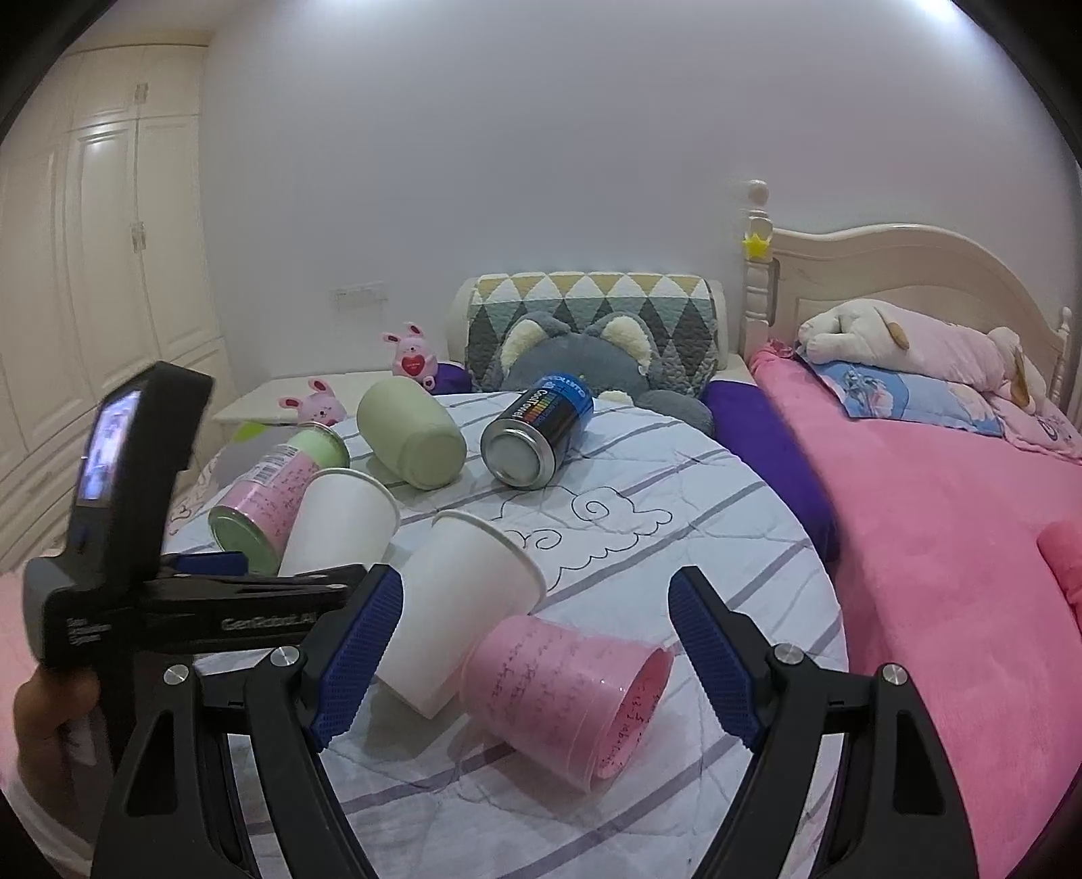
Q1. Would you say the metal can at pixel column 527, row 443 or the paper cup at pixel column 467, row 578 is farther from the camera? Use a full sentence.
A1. Of the metal can at pixel column 527, row 443 and the paper cup at pixel column 467, row 578, the more distant from the viewpoint is the metal can.

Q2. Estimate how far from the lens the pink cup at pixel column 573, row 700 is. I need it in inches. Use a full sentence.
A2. Looking through the camera, the pink cup at pixel column 573, row 700 is about 5.0 inches away.

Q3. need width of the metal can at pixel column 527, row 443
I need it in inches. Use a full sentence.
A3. In reality, the metal can at pixel column 527, row 443 is 2.3 inches wide.

